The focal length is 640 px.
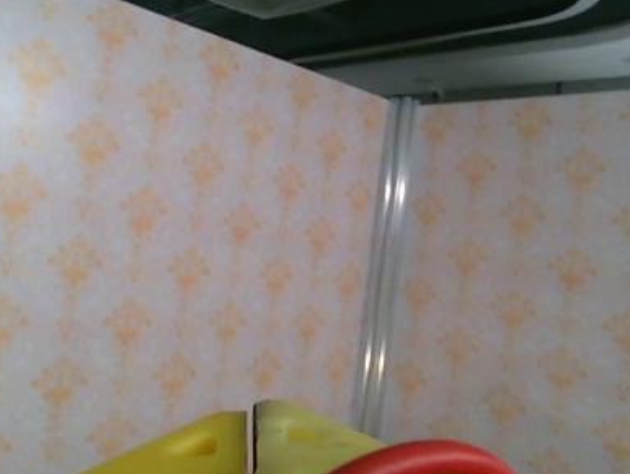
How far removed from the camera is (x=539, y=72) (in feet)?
12.379

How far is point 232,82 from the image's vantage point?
76.3cm

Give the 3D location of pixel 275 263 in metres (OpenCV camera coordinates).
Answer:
(-0.054, 0.035, 0.849)

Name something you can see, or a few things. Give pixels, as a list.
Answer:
- red cable (402, 461)

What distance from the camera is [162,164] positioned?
70.7 centimetres

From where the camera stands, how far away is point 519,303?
34.03 inches

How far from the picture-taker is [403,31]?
3742mm

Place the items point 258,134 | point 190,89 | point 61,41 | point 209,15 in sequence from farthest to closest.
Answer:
point 209,15 → point 258,134 → point 190,89 → point 61,41

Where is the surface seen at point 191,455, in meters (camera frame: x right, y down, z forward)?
(-0.015, 0.026, 0.076)

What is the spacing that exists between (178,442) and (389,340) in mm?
927

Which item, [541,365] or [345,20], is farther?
[345,20]

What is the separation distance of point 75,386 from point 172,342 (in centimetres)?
12.3

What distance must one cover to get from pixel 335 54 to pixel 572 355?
3393 mm

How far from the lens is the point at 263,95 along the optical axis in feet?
2.624

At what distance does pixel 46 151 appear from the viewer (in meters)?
0.607

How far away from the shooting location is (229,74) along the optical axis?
757 millimetres

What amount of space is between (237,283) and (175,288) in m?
0.093

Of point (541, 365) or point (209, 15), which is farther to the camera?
point (209, 15)
